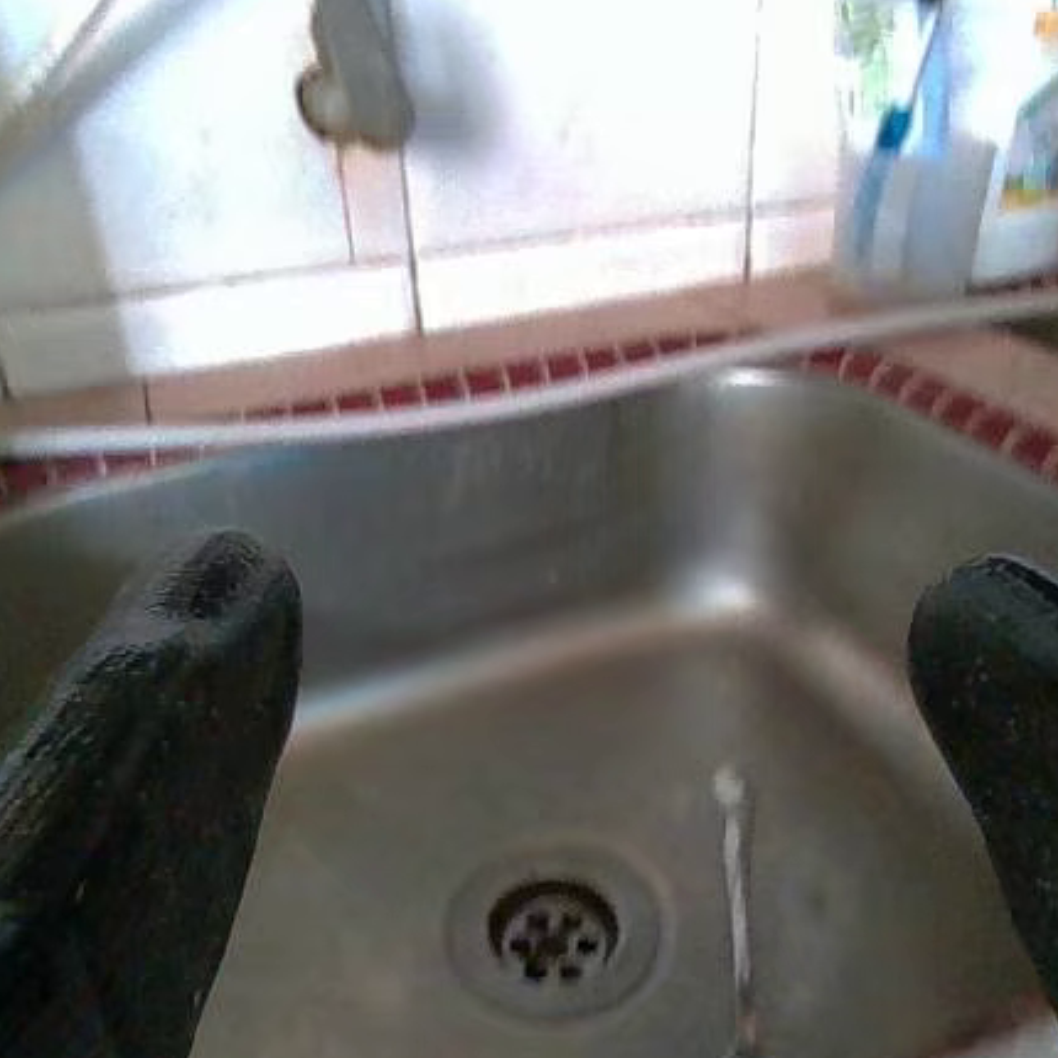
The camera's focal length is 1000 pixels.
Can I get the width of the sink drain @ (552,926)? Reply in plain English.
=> 0.076 m or so.
